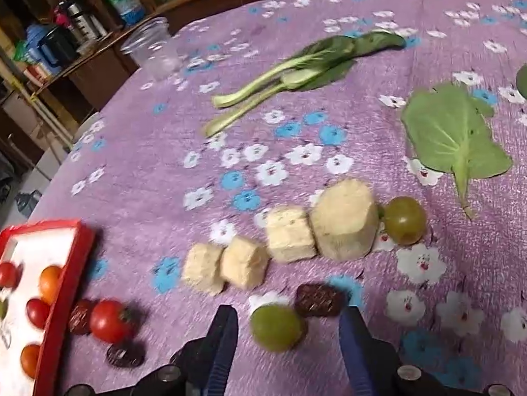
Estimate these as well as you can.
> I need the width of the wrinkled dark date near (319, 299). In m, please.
About 0.018 meters.
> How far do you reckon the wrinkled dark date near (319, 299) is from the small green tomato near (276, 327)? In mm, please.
About 25 millimeters.
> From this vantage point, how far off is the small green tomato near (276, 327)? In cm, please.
About 14.6 centimeters.
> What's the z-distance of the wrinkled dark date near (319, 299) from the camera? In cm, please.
About 15.1 centimeters.
